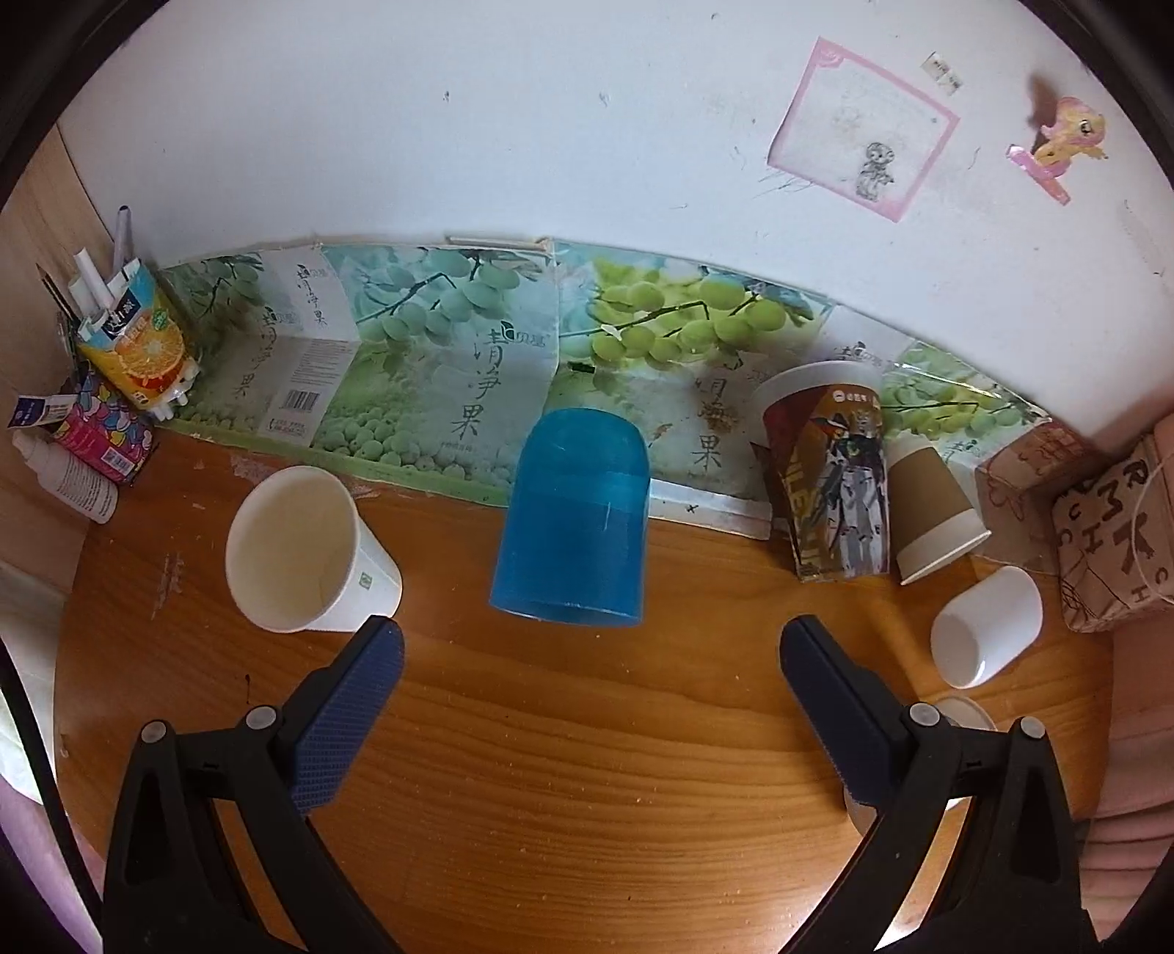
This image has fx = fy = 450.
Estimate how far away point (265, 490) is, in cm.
16.7
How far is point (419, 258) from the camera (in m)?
0.227
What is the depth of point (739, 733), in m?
0.214
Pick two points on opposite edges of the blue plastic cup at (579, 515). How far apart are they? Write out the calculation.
Actual size ~ 6.7 cm
Edge pixels: (509, 508), (647, 523)
Apparent size = sqrt((647 - 509)**2 + (523 - 508)**2) = 139 px
